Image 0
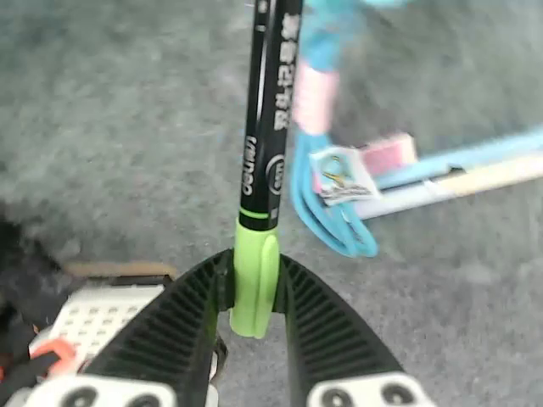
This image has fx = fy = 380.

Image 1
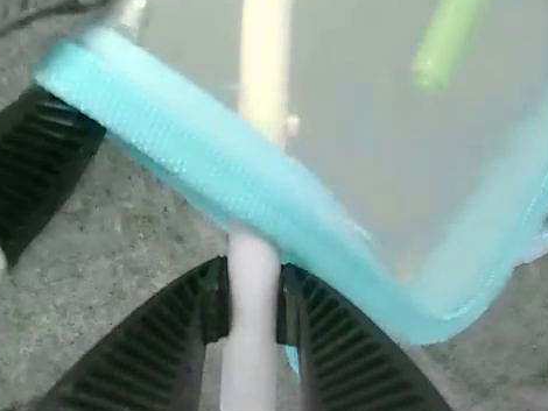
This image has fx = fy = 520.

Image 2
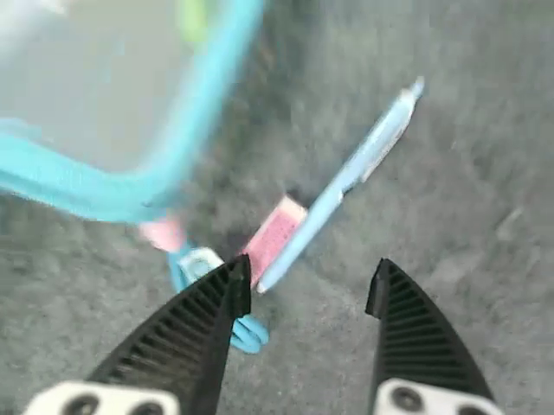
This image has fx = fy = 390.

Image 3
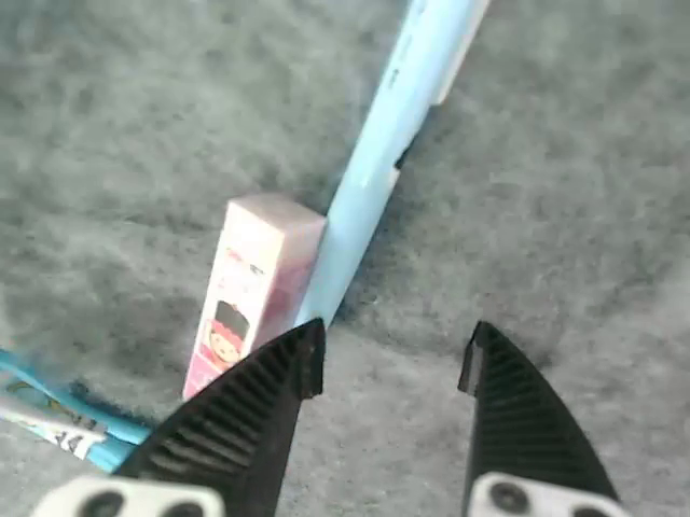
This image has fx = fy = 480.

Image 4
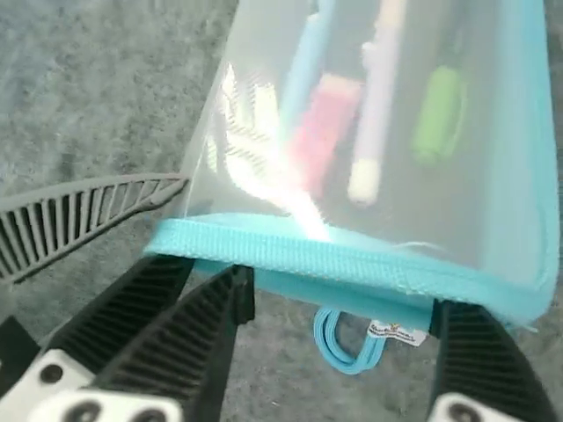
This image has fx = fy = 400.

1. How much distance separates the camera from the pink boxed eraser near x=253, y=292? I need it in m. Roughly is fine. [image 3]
0.11 metres.
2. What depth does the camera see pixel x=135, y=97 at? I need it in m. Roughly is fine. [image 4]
0.22 metres.
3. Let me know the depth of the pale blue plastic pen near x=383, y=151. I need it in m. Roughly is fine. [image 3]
0.10 metres.
